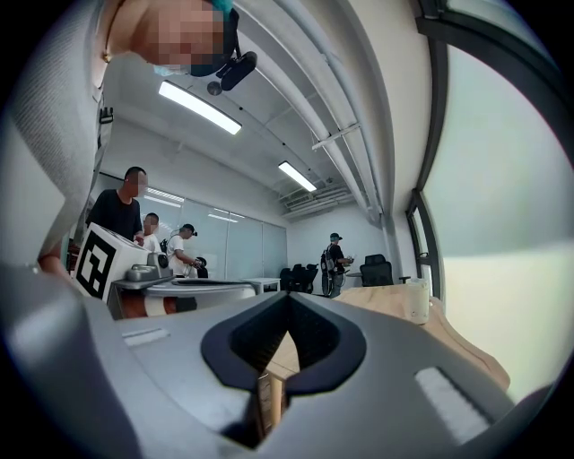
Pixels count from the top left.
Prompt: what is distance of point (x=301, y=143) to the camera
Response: Approximately 2512 millimeters.

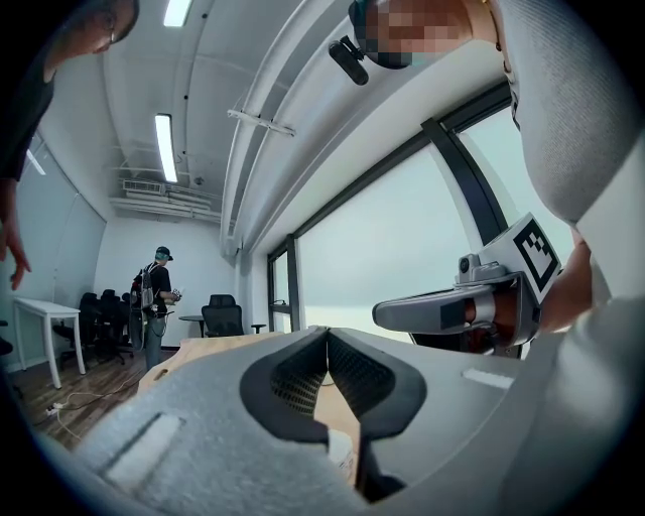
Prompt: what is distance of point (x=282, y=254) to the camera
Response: Approximately 2092 millimeters.

